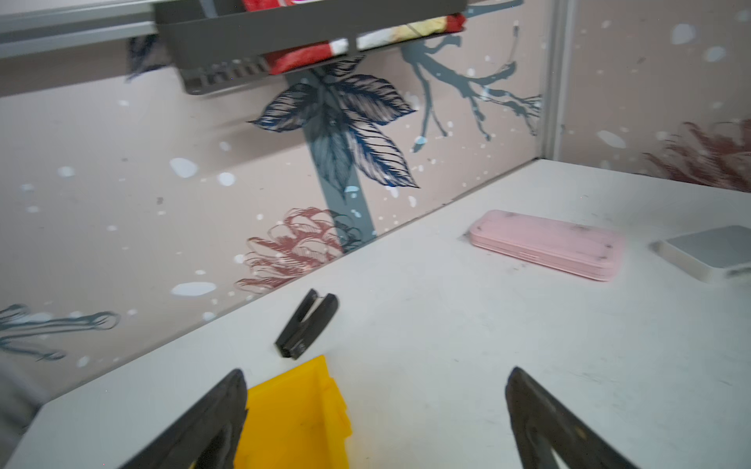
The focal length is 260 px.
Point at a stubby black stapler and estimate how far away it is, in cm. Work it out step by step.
Location: (306, 325)
Endpoints: (292, 315), (320, 333)
Apparent span = √((320 − 292)² + (333 − 315)²) = 33 px
Physical span ≈ 4.8 cm
Distance from the camera = focal length × physical span ÷ apparent span = 260 × 4.8 ÷ 33 = 37.8 cm
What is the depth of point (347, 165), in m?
0.548
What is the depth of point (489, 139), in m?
0.691
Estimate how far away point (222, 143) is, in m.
0.439
